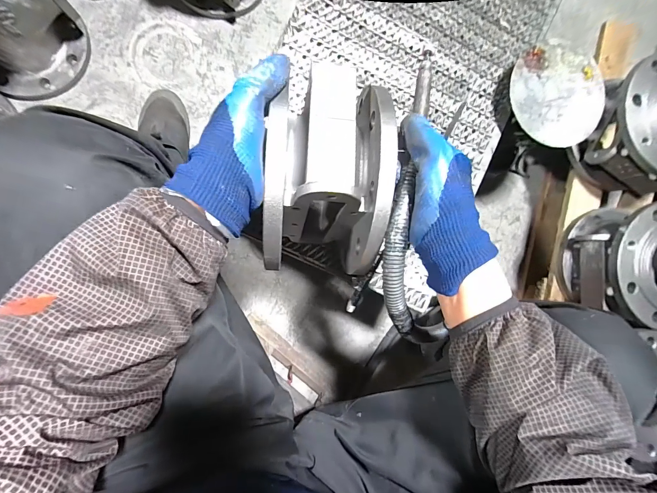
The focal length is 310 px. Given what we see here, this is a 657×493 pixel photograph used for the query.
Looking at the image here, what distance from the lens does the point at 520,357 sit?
0.220 m

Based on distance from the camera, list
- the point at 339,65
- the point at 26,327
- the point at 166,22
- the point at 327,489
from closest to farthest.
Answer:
the point at 26,327
the point at 327,489
the point at 339,65
the point at 166,22

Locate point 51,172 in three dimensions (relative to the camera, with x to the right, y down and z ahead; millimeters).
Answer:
(-181, -48, 204)

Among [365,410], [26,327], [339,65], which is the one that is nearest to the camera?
[26,327]

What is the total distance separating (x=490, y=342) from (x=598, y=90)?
0.513 meters

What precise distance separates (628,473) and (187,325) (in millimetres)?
294

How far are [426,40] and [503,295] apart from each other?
0.455 m

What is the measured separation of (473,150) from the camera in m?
0.519

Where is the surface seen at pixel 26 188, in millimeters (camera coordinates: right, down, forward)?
(-192, -37, 199)

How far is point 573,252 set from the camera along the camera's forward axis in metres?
0.595

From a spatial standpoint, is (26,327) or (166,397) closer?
(26,327)

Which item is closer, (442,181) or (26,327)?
(26,327)

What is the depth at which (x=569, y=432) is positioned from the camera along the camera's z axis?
0.212 metres

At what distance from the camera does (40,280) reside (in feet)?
0.653

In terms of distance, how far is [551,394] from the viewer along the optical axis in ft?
0.693

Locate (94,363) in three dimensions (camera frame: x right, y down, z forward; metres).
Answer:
(-0.145, 0.072, 0.192)

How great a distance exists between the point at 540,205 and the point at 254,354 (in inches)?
29.89

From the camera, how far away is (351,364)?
697 millimetres

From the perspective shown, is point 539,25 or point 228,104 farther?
point 539,25

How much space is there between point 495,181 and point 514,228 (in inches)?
4.91

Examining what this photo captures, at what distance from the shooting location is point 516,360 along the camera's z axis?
22.1cm

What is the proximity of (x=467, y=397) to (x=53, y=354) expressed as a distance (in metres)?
0.305

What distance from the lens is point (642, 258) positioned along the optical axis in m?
0.508
